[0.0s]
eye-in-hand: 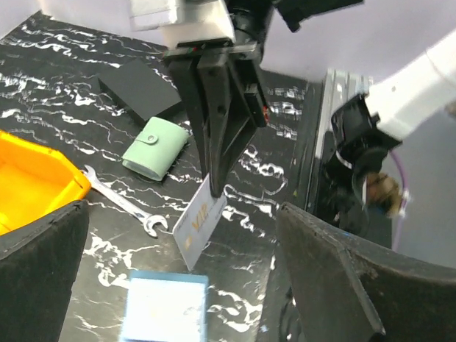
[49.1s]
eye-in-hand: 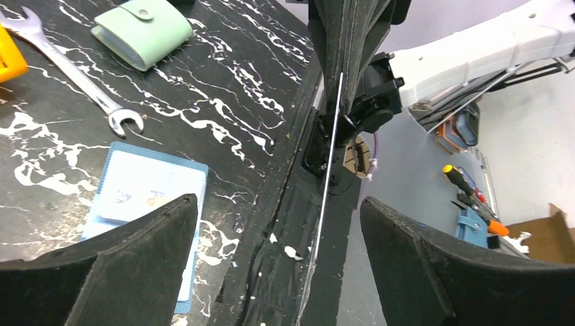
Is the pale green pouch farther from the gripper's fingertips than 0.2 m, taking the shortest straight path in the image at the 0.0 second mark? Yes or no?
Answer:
Yes
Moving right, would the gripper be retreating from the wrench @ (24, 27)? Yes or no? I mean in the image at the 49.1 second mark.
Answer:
Yes
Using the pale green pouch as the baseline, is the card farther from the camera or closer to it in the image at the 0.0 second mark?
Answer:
Closer
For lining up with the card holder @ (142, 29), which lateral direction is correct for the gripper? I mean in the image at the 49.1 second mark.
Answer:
Left
